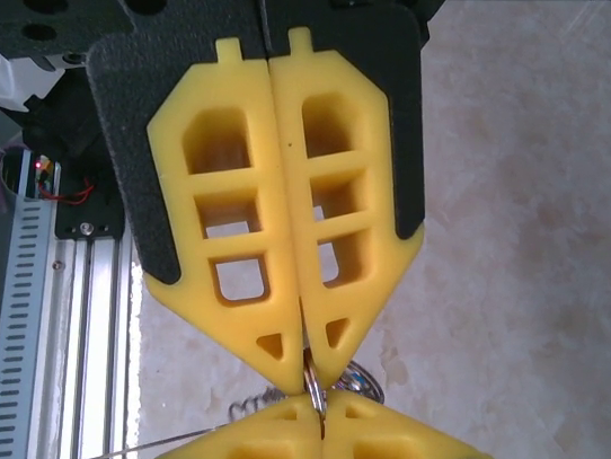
The surface at (x=111, y=406) and the surface at (x=132, y=281) sit about thirteen centimetres from each other.
The surface at (x=193, y=8) and the surface at (x=527, y=52) sit about seventy centimetres from each other.
The surface at (x=6, y=67) and the surface at (x=241, y=256) sit about thirty-eight centimetres from each other.
